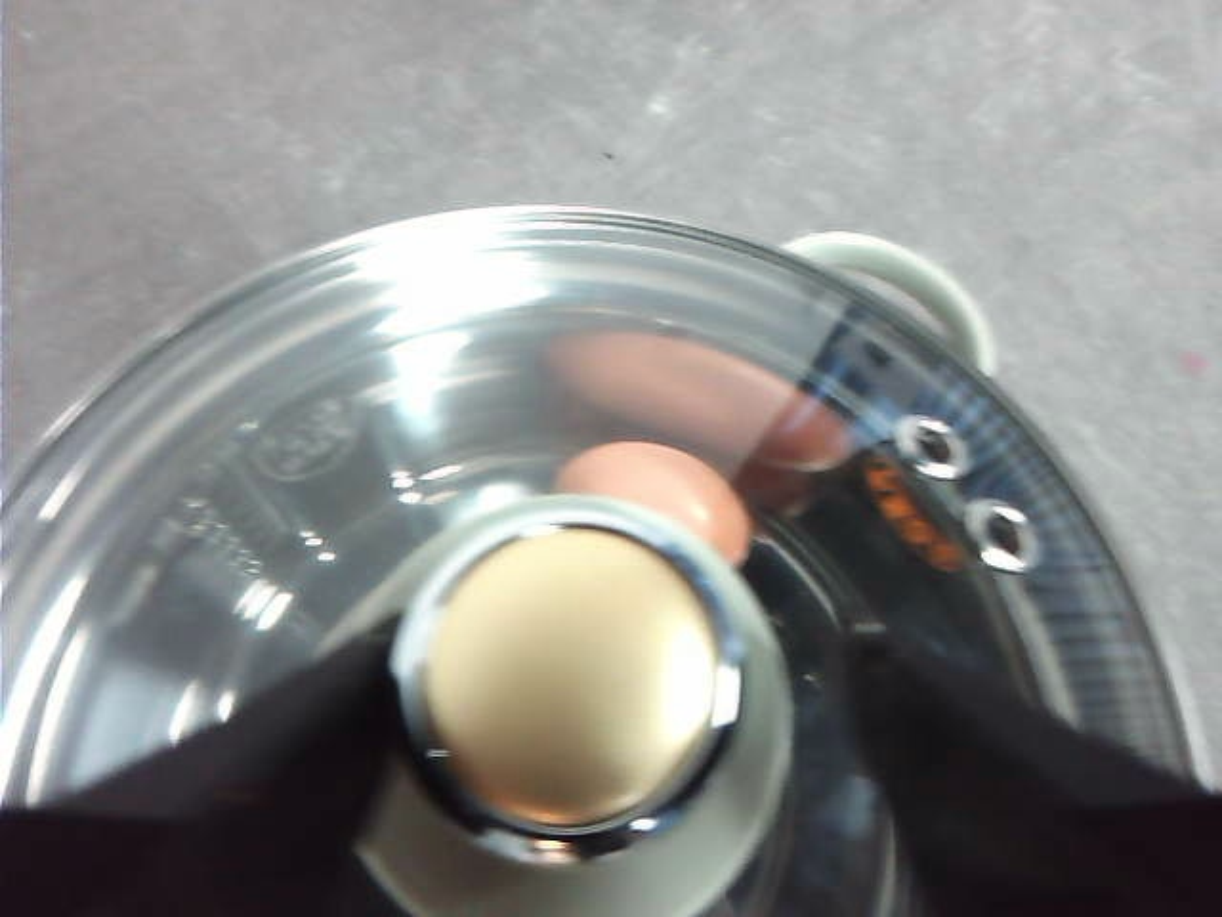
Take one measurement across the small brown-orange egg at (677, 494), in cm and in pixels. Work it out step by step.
Physical span ≈ 5.2 cm
Edges: (579, 453), (752, 525)
Apparent span = √((752 − 579)² + (525 − 453)²) = 187 px
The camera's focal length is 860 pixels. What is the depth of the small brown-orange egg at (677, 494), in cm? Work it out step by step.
Depth = focal length × physical span ÷ apparent span = 860 × 5.2 ÷ 187 = 23.9 cm
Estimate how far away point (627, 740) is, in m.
0.11
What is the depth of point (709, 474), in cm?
24.0
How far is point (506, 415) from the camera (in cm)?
23.4
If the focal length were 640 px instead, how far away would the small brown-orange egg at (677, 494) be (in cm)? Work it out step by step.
Depth = focal length × physical span ÷ apparent span = 640 × 5.2 ÷ 187 = 17.8 cm
